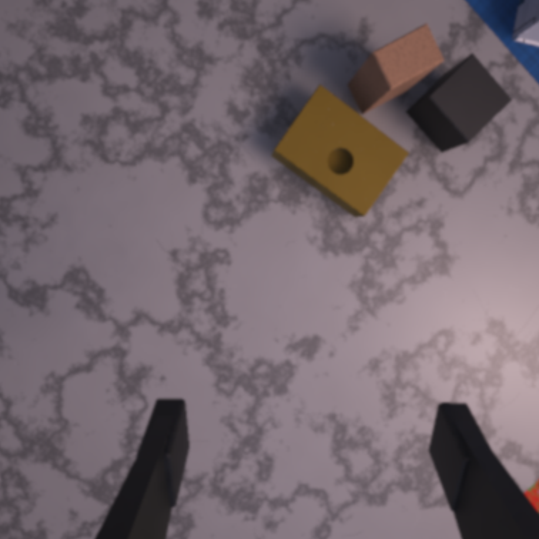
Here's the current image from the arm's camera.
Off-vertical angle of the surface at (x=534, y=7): 0 deg
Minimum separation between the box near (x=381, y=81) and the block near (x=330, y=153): 0.4 inches
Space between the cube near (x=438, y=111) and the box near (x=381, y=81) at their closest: 0.4 inches
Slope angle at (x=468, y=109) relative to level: 0 deg
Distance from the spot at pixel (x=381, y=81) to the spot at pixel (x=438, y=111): 1.8 inches
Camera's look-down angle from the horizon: 83 deg
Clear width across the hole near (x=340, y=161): 0.6 inches
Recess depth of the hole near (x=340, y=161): 0.4 inches
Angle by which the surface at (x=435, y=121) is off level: 90 deg
